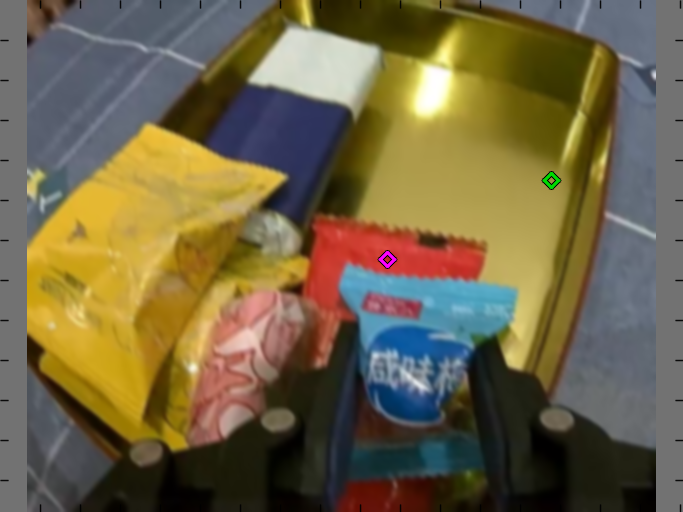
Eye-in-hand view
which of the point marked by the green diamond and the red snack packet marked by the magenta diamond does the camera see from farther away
the point marked by the green diamond
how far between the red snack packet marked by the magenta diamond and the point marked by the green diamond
about 98 mm
